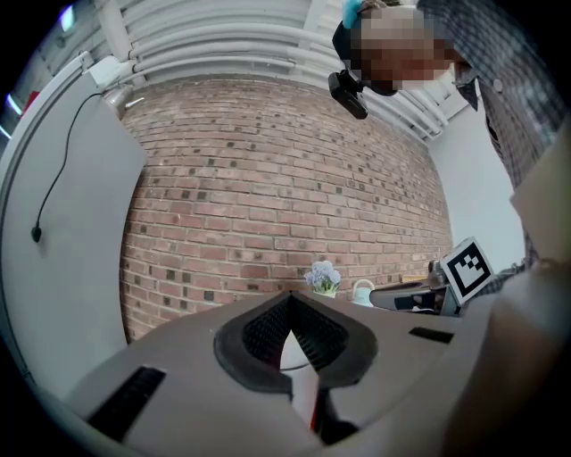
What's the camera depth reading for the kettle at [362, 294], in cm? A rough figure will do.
About 46 centimeters.

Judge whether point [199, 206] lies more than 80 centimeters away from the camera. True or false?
False.

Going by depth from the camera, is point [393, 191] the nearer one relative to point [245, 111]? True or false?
False.

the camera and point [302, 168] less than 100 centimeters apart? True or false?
True.

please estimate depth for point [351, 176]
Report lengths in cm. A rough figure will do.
About 70 centimeters.

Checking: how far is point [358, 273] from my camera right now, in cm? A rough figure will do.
About 60 centimeters.

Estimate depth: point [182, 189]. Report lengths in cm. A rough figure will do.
About 50 centimeters.

